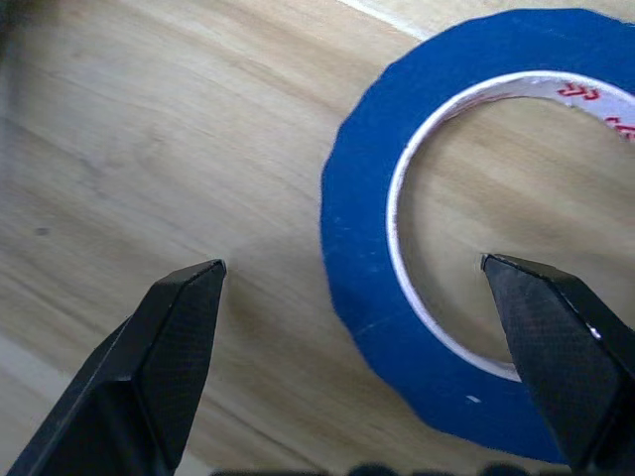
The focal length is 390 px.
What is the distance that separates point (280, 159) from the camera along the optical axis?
11.2 centimetres

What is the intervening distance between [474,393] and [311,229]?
59 mm

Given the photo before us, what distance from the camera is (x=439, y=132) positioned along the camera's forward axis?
4.36 inches

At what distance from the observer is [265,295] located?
108 millimetres

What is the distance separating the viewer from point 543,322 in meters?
0.077

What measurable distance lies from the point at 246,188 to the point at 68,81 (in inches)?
2.56

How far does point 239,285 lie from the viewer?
10.9 cm

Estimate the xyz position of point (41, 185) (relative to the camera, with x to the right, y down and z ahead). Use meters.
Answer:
(-0.082, -0.016, 0.116)

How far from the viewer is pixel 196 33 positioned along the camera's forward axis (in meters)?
0.117

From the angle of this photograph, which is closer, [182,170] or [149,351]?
[149,351]

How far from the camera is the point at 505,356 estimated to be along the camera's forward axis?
0.102 metres

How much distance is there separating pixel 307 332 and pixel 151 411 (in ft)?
0.161

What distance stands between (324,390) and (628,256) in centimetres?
9.1

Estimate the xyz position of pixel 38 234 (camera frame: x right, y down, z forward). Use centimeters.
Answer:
(-8.2, -0.1, 11.5)

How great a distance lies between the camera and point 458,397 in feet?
0.313

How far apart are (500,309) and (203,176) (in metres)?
0.086

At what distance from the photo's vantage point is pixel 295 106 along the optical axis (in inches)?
4.48

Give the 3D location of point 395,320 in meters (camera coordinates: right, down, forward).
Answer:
(0.020, 0.020, 0.097)

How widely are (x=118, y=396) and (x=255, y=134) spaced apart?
7.7 centimetres

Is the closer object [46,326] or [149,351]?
[149,351]

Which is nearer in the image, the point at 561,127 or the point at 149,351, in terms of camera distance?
the point at 149,351
